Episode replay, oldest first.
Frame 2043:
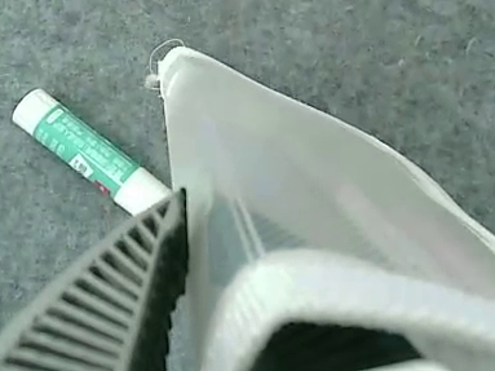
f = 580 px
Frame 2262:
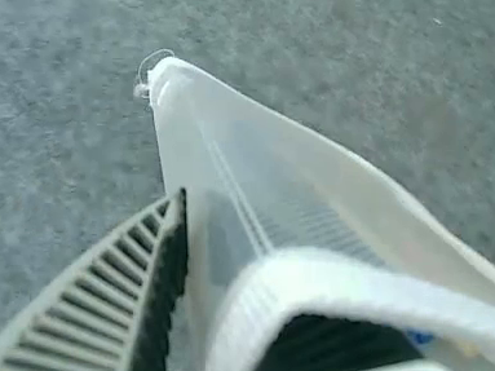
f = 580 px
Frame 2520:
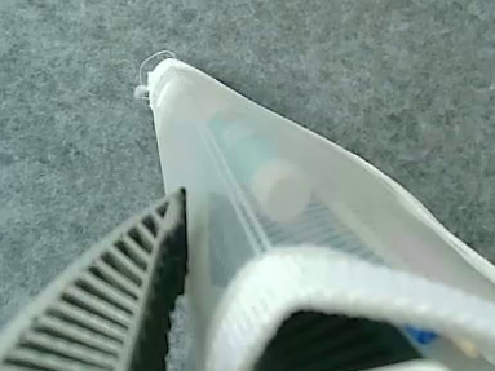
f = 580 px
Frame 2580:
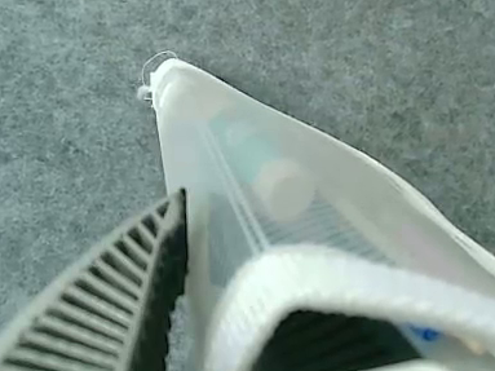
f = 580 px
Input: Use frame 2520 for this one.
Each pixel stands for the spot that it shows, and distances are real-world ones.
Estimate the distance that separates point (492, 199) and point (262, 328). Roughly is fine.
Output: Straight line: 26 cm.
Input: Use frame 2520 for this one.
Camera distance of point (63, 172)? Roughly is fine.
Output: Point (63, 172) sits about 30 cm away.
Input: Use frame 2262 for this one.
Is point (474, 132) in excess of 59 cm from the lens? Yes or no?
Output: no
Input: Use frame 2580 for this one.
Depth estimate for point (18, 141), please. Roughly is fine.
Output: I'd estimate 30 cm.
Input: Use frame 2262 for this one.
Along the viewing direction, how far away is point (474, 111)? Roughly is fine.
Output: Estimated at 36 cm.
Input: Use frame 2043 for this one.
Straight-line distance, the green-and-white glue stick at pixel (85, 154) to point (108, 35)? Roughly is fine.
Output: Around 7 cm.
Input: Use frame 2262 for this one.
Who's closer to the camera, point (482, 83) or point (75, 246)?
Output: It looks like point (75, 246) is nearer.
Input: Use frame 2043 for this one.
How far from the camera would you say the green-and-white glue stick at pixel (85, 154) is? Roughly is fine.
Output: It's 28 cm away.
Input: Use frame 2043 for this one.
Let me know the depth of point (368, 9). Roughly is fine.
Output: 32 cm.
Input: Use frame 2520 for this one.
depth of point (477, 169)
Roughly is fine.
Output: Its depth is about 32 cm.
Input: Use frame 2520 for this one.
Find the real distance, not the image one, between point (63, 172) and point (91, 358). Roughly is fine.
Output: Around 22 cm.
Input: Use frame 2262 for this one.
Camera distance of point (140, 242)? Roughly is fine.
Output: Looks like 13 cm.
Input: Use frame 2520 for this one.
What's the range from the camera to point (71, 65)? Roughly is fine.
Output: 31 cm.
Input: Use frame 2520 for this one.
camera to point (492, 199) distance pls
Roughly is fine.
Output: Close to 32 cm.
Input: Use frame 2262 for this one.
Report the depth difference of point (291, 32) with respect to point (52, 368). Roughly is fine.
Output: Around 27 cm deeper.
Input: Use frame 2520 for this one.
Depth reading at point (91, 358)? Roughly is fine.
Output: 9 cm, roughly.
